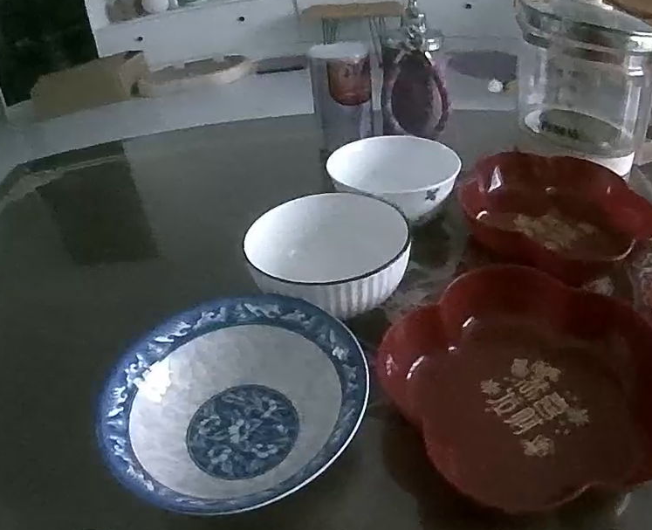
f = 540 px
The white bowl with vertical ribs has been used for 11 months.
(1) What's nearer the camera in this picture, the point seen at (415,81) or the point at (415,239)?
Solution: The point at (415,239)
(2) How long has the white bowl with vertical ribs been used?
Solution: It has been used for 11 months.
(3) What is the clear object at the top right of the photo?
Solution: a clear jar
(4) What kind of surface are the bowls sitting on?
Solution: a dark, shiny tabletop
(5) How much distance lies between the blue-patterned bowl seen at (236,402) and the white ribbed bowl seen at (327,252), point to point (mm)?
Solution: 134 mm
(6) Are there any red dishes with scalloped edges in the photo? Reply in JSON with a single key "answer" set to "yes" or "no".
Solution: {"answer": "yes"}
